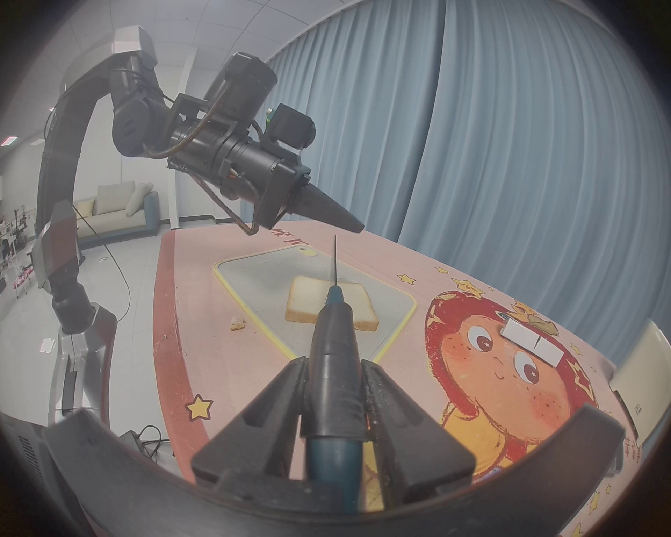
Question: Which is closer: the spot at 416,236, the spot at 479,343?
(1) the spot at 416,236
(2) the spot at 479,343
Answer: 2

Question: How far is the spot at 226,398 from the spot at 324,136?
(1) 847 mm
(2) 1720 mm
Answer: 2

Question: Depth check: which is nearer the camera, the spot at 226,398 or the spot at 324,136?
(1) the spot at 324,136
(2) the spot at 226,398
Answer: 2

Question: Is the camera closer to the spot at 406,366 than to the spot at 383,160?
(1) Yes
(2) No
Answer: 1

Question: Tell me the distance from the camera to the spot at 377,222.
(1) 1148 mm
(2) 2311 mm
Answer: 1

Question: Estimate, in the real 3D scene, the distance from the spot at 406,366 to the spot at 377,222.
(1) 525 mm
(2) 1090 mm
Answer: 2

